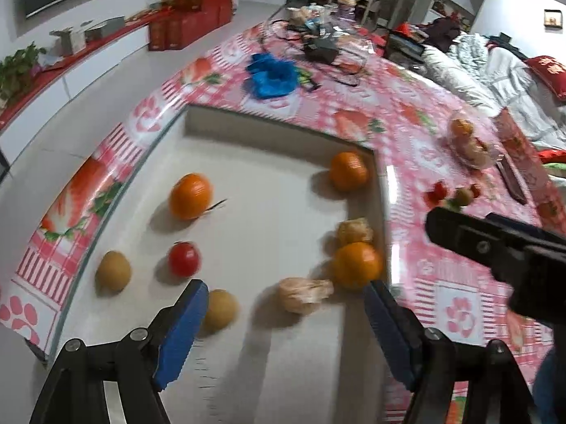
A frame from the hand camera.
Input: What distance is there between the small red tomato at (184, 259) and the crinkled yellowish fruit at (355, 230)? A rough figure will do.
Output: 13 centimetres
Input: Based on this photo, what's the distance between the yellow-brown fruit at (220, 310) and the large orange at (190, 195)? A rough figure will do.
Output: 8 centimetres
Input: I'm about to grab the peeled orange at (304, 293). How wide is it? A rough figure will do.
Output: 3 centimetres
